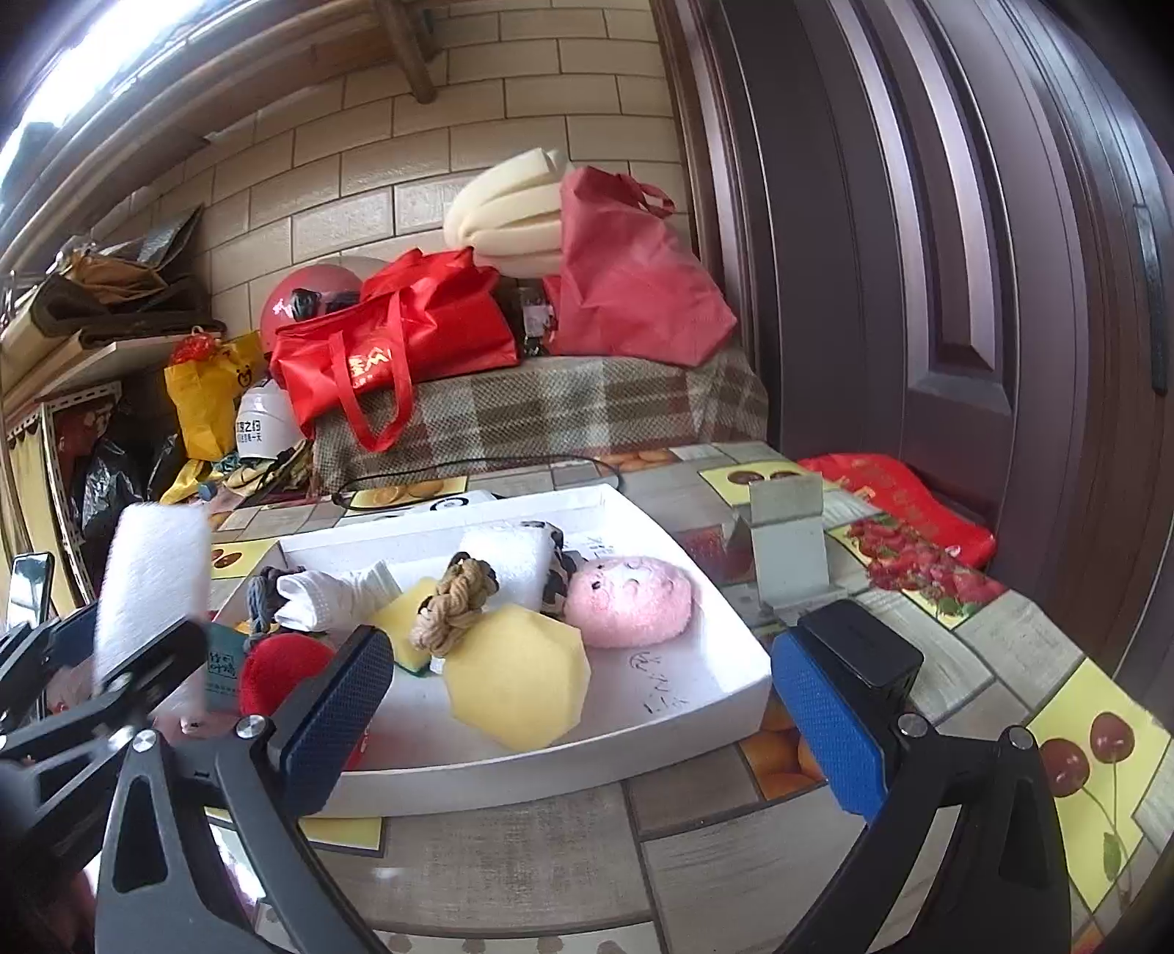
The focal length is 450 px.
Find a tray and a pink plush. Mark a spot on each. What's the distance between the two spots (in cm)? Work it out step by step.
Tray: at (660, 726), depth: about 15.4 cm
Pink plush: at (630, 599), depth: about 23.0 cm
Difference in the image plane: about 3.4 cm
Depth difference = 23.0 - 15.4 = 7.6 cm
Distance = sqrt(difference in the image plane^2 + depth difference^2) = sqrt(3.4^2 + 7.6^2) = 8.3 cm
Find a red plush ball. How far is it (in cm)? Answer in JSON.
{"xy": [274, 672], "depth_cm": 14.6}
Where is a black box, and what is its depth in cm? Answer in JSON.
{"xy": [863, 657], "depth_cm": 16.9}
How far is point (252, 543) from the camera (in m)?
0.439
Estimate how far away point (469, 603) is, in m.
0.195
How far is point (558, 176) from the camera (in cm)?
60.0
